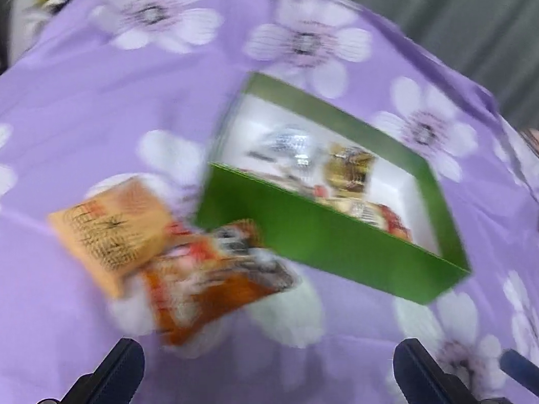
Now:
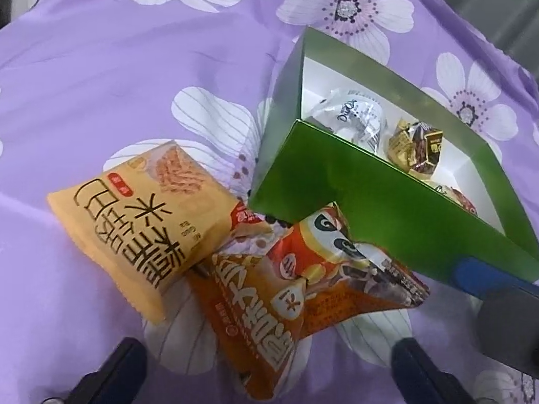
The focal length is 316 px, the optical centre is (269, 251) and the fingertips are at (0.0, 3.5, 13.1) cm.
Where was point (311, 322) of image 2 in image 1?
[222, 302]
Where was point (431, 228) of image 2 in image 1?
[338, 239]
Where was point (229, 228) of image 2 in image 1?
[168, 238]
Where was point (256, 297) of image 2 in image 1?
[176, 281]
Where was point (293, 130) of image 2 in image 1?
[210, 169]
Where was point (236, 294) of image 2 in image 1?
[164, 280]
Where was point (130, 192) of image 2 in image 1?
[101, 213]
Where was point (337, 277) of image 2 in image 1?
[231, 270]
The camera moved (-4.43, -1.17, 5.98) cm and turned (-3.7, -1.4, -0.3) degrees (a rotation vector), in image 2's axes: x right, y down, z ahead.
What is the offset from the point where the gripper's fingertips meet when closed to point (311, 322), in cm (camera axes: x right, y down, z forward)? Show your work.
In image 1: (222, 302)
Lens distortion: small
With the camera's turn undone = (222, 302) rotated by (3.7, 1.4, 0.3) degrees = (230, 281)
Shift in x = 230 − 311 = -81 px
Pixels from centre = 230 − 269 = -39 px
Depth = (focal length × move right − pixels from centre × move ahead) / shift = (316 × (-4.43) − (-39) × 5.98) / (-81) = (-1399.88 − (-233.22)) / (-81) = -1166.66 / (-81) = 14.4 cm
Right of the camera ≈ 1.9 cm
Down from the camera ≈ 3.4 cm
From the fingertips = (right, down, depth) − fingertips = (1.9, 3.4, 14.4) − (0.0, 3.5, 13.1) = (1.9, -0.1, 1.3) cm
Between the fingers? maybe
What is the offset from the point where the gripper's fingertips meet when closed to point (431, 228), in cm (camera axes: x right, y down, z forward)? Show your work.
In image 1: (338, 239)
Lens distortion: too large to triangulate
Estimated depth ≈ 18.3 cm
Right of the camera ≈ 10.4 cm
Down from the camera ≈ -1.5 cm
From the fingertips = (right, down, depth) − fingertips = (10.4, -1.5, 18.3) − (0.0, 3.5, 13.1) = (10.4, -5.0, 5.2) cm
Between the fingers? no
